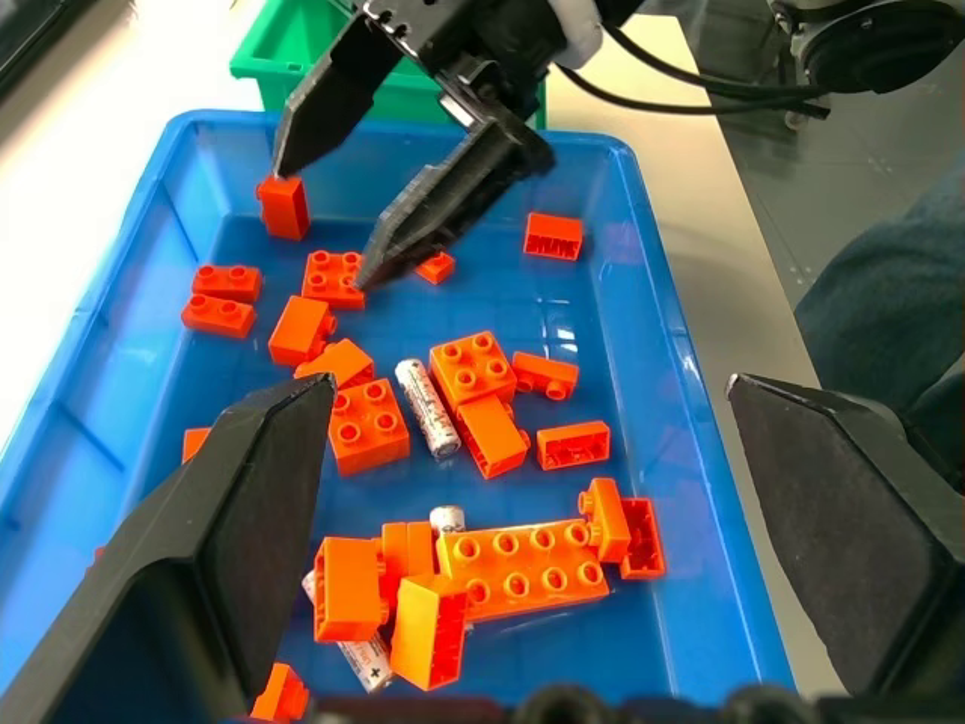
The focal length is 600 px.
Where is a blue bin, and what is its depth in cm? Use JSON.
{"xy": [131, 377], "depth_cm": 22.2}
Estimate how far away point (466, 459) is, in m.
0.242
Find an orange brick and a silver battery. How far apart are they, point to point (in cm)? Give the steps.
Orange brick: pixel (367, 429), depth ≈ 22.8 cm
Silver battery: pixel (441, 433), depth ≈ 23.4 cm
Gap in the image plane ≈ 2.8 cm
Depth gap = 23.4 − 22.8 = 0.6 cm
Distance = √(gap in the image plane² + depth gap²) = √(2.8² + 0.6²) = 2.9 cm
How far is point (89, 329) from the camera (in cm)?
19.8
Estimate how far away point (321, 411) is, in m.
0.098
